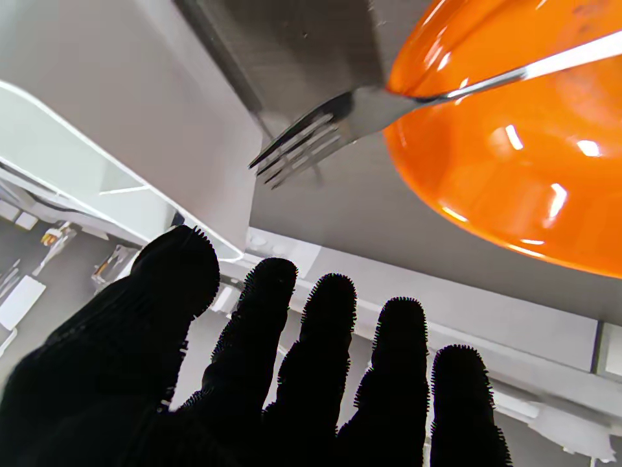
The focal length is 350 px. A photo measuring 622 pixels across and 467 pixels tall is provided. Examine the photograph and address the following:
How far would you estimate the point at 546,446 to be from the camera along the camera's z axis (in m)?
0.333

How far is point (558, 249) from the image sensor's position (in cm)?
18.0

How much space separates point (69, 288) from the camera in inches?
23.48

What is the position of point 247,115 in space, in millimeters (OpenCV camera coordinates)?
(-42, -75, 228)

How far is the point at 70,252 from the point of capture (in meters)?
0.658

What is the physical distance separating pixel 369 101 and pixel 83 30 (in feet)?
0.338

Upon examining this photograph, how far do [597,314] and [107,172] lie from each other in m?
0.441

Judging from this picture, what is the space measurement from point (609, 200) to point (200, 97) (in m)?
0.198

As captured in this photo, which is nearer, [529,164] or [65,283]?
[529,164]

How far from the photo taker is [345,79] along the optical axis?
0.202m

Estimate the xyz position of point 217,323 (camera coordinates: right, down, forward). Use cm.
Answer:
(-13.3, 12.6, 48.4)

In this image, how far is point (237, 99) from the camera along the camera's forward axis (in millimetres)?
216

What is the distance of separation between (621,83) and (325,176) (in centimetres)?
20.3

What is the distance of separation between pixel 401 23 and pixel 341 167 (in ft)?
0.452

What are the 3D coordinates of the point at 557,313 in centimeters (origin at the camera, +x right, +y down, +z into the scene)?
(25.6, 8.4, 39.1)

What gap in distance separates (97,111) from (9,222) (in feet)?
3.119

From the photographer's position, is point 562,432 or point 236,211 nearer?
point 236,211

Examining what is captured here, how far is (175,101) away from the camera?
16.3 centimetres

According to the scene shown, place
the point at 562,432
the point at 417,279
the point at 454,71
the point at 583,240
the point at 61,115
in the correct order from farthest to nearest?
the point at 417,279, the point at 562,432, the point at 583,240, the point at 454,71, the point at 61,115

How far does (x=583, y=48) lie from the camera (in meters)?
0.133

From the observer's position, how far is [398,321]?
0.125 metres

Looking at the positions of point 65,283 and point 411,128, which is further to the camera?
point 65,283

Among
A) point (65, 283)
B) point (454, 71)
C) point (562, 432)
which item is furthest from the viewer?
point (65, 283)
